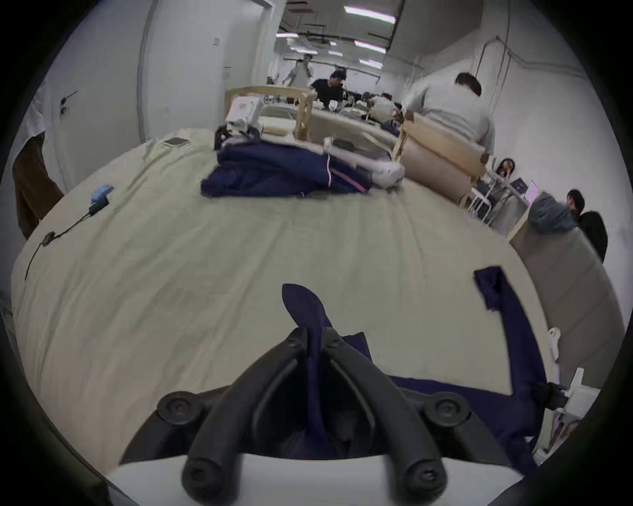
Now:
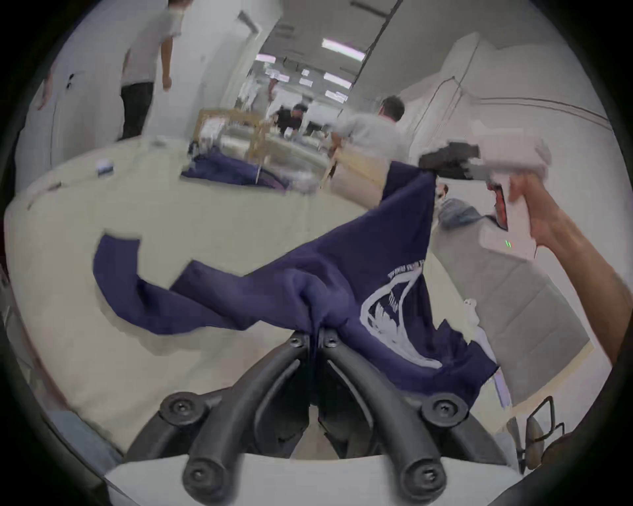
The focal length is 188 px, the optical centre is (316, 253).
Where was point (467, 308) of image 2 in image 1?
[551, 339]
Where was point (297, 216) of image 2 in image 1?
[398, 245]
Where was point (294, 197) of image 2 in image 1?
[381, 203]
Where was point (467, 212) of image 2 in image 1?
[561, 217]
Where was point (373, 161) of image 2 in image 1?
[454, 141]
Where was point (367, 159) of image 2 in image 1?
[448, 137]
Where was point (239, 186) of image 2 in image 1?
[299, 196]
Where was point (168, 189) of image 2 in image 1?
[180, 225]
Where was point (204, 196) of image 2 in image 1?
[243, 232]
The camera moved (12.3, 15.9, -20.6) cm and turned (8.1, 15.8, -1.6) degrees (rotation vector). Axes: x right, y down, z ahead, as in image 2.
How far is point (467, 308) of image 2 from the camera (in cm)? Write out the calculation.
Same point in image 1: (551, 339)
Lens distortion: too large to triangulate
Estimated depth ≈ 64.0 cm
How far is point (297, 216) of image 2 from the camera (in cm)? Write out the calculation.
Same point in image 1: (398, 245)
Lens distortion: small
Corrected for the turn = (398, 245) rotated by (-8.1, -15.8, 1.6) degrees = (342, 273)
Parallax in y = 273 - 216 = 57 px
Pixels from centre = 273 - 253 = 20 px
Depth = (focal length × move down - pixels from centre × move ahead) / parallax = (188 × 15.9 - 20 × (-20.6)) / 57 = (2989.2 - (-412)) / 57 = 3401.2 / 57 = 59.7 cm
